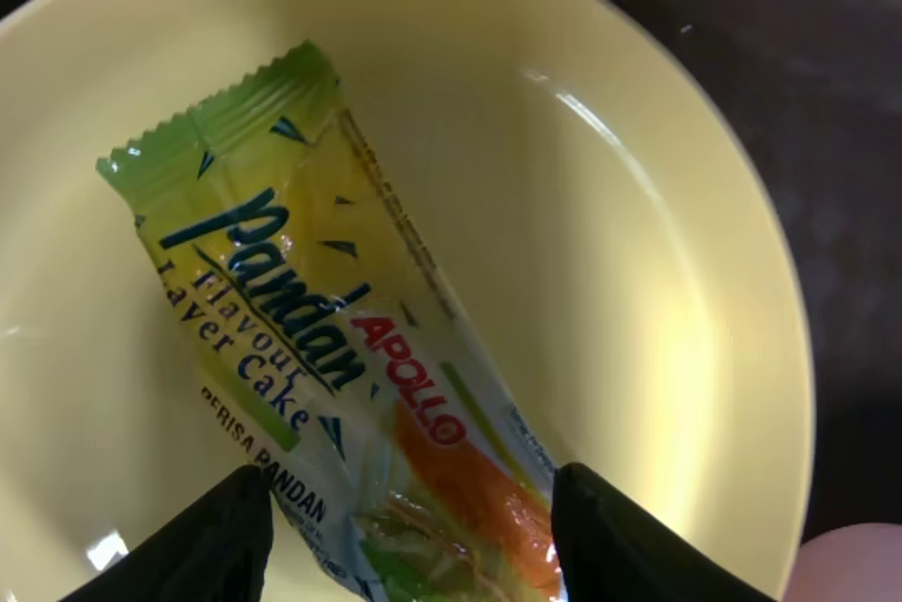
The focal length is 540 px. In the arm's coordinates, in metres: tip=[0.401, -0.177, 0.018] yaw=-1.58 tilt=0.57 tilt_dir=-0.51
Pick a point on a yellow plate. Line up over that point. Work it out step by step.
Yellow plate: pixel (670, 301)
Spot straight below the gripper: (401, 493)
Offset right in the image ≈ 0.069 m
Offset up in the image ≈ 0.035 m
Image right, in the arm's axes = (cos(yaw), sin(yaw)) = (cos(-1.58), sin(-1.58)) = (-0.009, -1.000)
Image up, in the arm's axes = (-sin(yaw), cos(yaw)) = (1.000, -0.009)
Move = offset right * image right + offset up * image up = 0.069 * (-0.009, -1.000) + 0.035 * (1.000, -0.009) = (0.034, -0.069) m
Target = tip + move = (0.401, -0.177) + (0.034, -0.069) = (0.435, -0.246) m
Length of the move = sqrt(0.034^2 + (-0.069)^2) = 0.077 m
Lined up before the move (within 0.02 m)? 0.077 >= 0.02, so no
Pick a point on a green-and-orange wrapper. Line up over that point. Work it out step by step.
Green-and-orange wrapper: pixel (321, 336)
Spot straight below the gripper: (401, 493)
Offset right in the image ≈ -0.014 m
Offset up in the image ≈ 0.027 m
Image right, in the arm's axes = (cos(yaw), sin(yaw)) = (cos(-1.58), sin(-1.58)) = (-0.009, -1.000)
Image up, in the arm's axes = (-sin(yaw), cos(yaw)) = (1.000, -0.009)
Move = offset right * image right + offset up * image up = -0.014 * (-0.009, -1.000) + 0.027 * (1.000, -0.009) = (0.027, 0.014) m
Target = tip + move = (0.401, -0.177) + (0.027, 0.014) = (0.428, -0.163) m
Length of the move = sqrt(0.027^2 + 0.014^2) = 0.030 m
Lined up before the move (within 0.02 m)? 0.030 >= 0.02, so no
